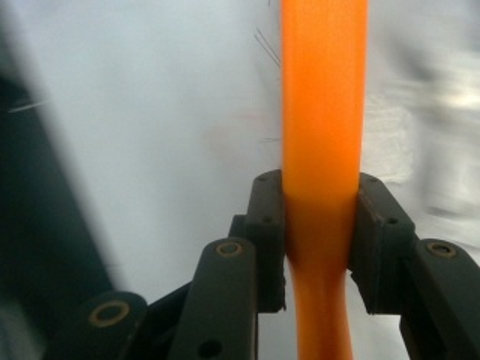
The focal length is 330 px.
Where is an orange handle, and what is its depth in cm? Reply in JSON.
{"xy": [323, 24], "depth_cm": 7.8}
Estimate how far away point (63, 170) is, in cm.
18.0
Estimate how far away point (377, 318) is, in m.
0.150
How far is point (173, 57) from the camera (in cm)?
17.0
